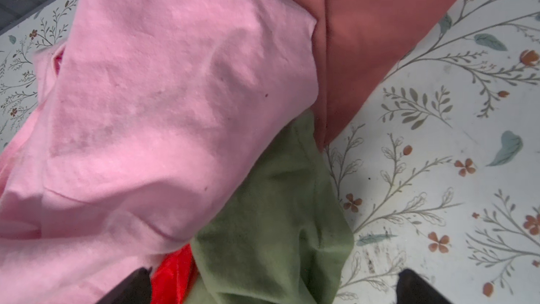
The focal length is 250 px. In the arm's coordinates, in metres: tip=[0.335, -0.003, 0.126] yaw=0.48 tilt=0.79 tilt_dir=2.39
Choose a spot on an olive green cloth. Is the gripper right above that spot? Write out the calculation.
Olive green cloth: at (271, 250)
Spot straight below the gripper: (298, 261)
Gap right in the picture ≈ -0.014 m
Gap up in the picture ≈ 0.005 m
Picture right, in the arm's axes = (cos(yaw), sin(yaw)) = (cos(0.48), sin(0.48)) = (0.887, 0.462)
Picture up, in the arm's axes = (-sin(yaw), cos(yaw)) = (-0.462, 0.887)
Move = gap right × picture right + gap up × picture up = -0.014 × (0.887, 0.462) + 0.005 × (-0.462, 0.887) = (-0.015, -0.002) m
Goal = tip + move = (0.335, -0.003) + (-0.015, -0.002) = (0.320, -0.005) m
Length of the move = √((-0.015)² + (-0.002)²) = 0.015 m
Lined up (within 0.02 m)? 0.015 < 0.02, so yes
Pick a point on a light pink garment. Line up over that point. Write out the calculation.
Light pink garment: at (186, 71)
Spot straight below the gripper: (298, 261)
Gap right in the picture ≈ -0.055 m
Gap up in the picture ≈ 0.098 m
Picture right, in the arm's axes = (cos(yaw), sin(yaw)) = (cos(0.48), sin(0.48)) = (0.887, 0.462)
Picture up, in the arm's axes = (-sin(yaw), cos(yaw)) = (-0.462, 0.887)
Move = gap right × picture right + gap up × picture up = -0.055 × (0.887, 0.462) + 0.098 × (-0.462, 0.887) = (-0.094, 0.062) m
Goal = tip + move = (0.335, -0.003) + (-0.094, 0.062) = (0.241, 0.059) m
Length of the move = √((-0.094)² + 0.062²) = 0.113 m
Already lined up (within 0.02 m)? 0.113 ≥ 0.02, so no
